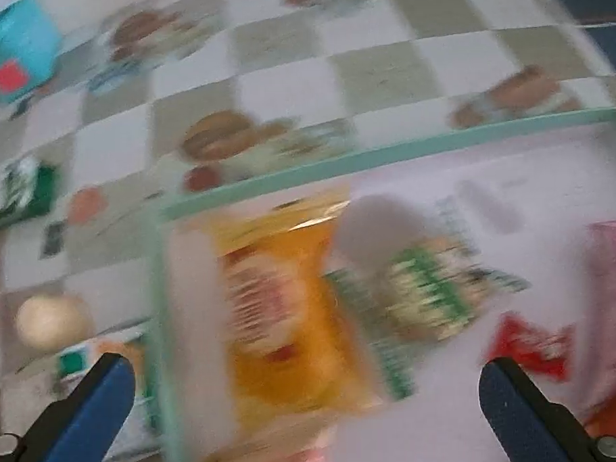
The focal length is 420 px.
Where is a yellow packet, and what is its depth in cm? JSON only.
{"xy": [294, 357], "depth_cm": 15.7}
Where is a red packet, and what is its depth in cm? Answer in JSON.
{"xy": [541, 351], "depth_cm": 16.8}
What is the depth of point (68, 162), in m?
0.274
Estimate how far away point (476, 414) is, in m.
0.174
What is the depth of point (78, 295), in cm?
23.0
